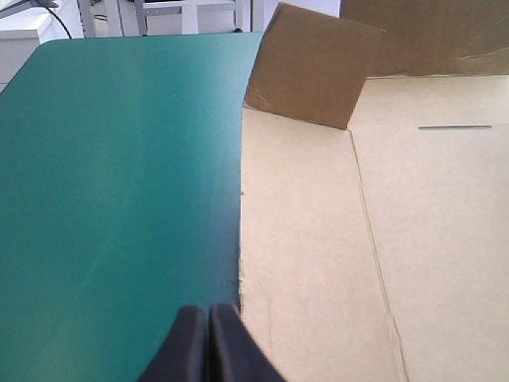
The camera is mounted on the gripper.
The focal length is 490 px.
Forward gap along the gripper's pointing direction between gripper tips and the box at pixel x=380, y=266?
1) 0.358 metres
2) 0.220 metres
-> 2
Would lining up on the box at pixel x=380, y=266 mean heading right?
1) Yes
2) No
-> 1
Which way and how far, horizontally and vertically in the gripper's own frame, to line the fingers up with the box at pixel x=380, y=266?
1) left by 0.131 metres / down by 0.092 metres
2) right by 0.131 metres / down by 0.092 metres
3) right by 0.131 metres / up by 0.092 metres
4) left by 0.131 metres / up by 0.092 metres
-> 2
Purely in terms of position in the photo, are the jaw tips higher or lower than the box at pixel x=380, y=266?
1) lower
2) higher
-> 1
